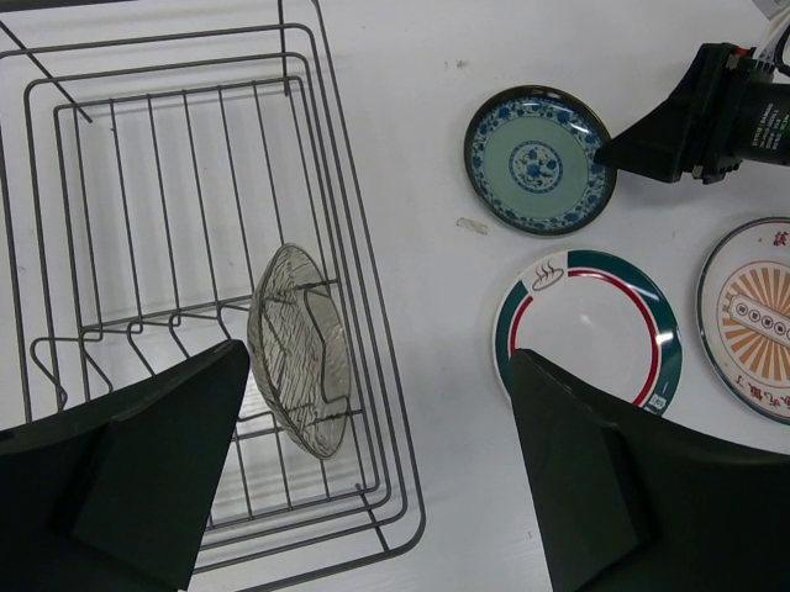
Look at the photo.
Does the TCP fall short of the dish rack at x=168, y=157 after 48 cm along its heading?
No.
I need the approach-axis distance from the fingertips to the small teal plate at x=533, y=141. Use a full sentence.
Projected onto the approach axis, the distance from the fingertips to the small teal plate at x=533, y=141 comes to 33.8 cm.
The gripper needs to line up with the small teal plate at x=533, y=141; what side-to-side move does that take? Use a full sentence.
The left/right gap between the gripper fingers and the small teal plate at x=533, y=141 measures 13.8 cm right.
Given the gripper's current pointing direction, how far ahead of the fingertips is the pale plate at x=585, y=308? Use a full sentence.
Counting only the direction the gripper points, the pale plate at x=585, y=308 is ahead of the jaw tips by 19.8 cm.
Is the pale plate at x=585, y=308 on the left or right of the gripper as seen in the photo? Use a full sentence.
To center on the pale plate at x=585, y=308, the arm must translate right.
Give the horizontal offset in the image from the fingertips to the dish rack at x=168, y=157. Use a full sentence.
The side offset from the fingertips to the dish rack at x=168, y=157 works out to 19.8 cm left.
